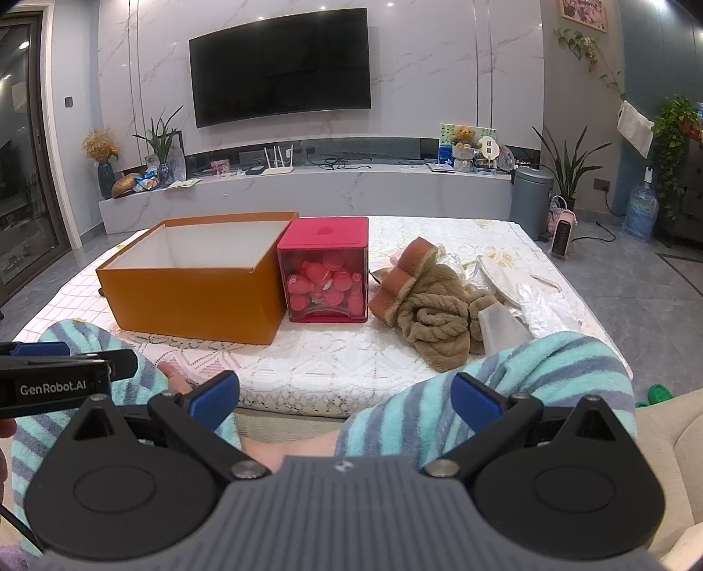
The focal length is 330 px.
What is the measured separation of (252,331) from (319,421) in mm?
143

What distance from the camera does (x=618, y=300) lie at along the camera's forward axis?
3.672 ft

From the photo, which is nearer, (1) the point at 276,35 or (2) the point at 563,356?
(2) the point at 563,356

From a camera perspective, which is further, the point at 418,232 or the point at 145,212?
the point at 145,212

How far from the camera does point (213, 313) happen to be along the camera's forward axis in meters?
0.404

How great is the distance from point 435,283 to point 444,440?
0.752 ft

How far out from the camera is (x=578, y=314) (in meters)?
0.439

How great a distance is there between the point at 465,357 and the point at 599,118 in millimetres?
2448

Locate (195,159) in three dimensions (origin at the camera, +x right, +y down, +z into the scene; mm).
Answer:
(-1137, -1015, 2092)

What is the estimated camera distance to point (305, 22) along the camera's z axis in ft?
4.750

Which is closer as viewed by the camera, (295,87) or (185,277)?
(185,277)

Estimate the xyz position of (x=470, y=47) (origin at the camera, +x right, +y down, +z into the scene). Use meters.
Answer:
(0.751, -1.552, 1.509)

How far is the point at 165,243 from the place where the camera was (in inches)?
23.02

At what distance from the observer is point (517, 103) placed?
1.658 metres

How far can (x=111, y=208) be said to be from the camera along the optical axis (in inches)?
81.11

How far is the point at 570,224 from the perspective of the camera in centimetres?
134.9

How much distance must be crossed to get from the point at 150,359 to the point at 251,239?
276 millimetres

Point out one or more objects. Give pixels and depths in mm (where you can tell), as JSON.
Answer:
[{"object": "lace-patterned tablecloth", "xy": [308, 360]}, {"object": "thick lobed sponge", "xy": [402, 275], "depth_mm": 408}]
